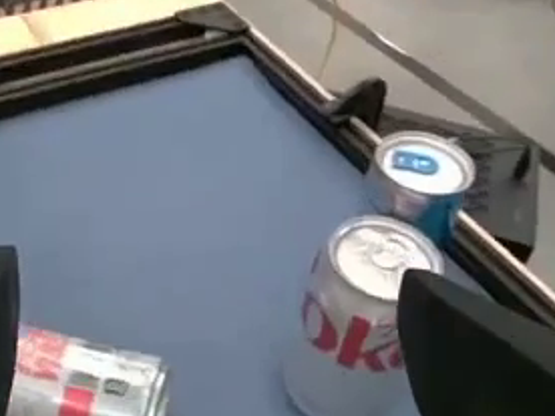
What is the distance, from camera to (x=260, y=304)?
45.1 centimetres

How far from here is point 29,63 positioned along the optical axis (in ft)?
1.991

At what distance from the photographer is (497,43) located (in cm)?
251.8

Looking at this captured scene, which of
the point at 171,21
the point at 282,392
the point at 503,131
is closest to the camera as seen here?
the point at 282,392

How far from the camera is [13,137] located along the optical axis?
545 millimetres

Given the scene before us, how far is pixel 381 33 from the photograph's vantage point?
2466mm

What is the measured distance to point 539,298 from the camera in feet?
1.564

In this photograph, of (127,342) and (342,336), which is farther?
(127,342)

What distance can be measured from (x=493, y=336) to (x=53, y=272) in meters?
0.404

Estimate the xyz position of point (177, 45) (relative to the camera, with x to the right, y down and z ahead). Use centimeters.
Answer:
(-10.3, -16.6, 65.9)

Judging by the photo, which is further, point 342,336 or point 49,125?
point 49,125

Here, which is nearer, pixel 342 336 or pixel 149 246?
pixel 342 336

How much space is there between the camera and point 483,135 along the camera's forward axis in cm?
106.4

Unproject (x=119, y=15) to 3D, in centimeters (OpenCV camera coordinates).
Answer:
(-17.4, -21.3, 70.0)

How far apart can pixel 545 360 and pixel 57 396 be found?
29.7 cm

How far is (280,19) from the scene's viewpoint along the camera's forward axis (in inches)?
95.81

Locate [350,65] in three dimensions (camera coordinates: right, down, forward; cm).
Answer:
(23.4, -47.9, 226.0)

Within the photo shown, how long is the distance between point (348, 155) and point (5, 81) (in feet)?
1.079

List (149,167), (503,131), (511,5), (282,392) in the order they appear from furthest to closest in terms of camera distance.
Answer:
1. (511,5)
2. (503,131)
3. (149,167)
4. (282,392)

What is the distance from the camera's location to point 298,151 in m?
0.575

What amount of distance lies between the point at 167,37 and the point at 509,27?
87.47 inches

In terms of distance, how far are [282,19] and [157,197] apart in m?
2.044

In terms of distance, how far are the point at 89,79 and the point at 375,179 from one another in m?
0.335
